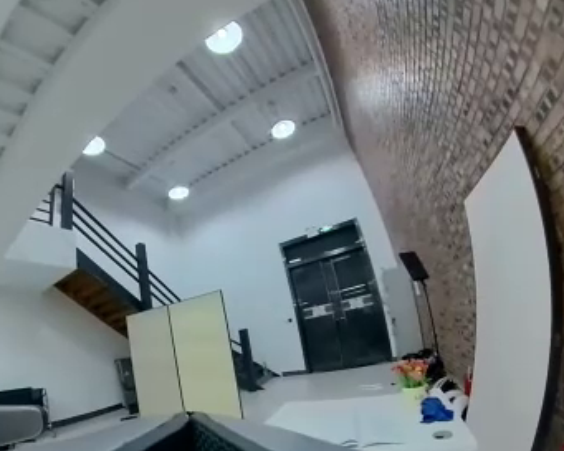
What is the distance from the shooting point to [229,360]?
8.933 ft

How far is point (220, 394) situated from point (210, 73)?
5601 mm

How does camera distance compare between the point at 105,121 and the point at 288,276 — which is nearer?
the point at 105,121

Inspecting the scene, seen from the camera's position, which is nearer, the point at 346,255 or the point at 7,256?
the point at 7,256

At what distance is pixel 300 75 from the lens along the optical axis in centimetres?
531.2

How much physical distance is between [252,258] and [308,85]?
14.196ft

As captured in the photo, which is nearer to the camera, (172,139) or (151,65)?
(151,65)

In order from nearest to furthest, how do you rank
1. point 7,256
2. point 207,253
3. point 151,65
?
point 151,65 → point 7,256 → point 207,253

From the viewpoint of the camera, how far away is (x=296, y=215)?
6.574m

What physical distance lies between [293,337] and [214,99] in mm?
5663

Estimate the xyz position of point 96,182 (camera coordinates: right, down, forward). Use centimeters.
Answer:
(-428.4, -129.8, 501.8)

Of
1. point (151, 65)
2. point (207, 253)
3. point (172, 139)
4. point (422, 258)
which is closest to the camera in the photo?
point (151, 65)

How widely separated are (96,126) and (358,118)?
4320 mm

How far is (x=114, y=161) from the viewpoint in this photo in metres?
5.415

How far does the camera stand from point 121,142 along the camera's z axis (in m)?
5.081

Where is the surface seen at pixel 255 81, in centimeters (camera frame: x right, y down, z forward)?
(-39.5, -306.9, 529.9)

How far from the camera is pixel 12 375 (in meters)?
1.742

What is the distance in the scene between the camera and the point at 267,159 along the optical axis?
7.029 meters

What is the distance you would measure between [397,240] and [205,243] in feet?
15.785

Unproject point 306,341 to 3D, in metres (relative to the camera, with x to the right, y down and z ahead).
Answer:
(0.705, 2.665, 5.658)

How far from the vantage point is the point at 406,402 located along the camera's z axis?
91.3 centimetres

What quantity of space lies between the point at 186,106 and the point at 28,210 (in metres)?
4.394

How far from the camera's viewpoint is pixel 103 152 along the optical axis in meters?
5.043
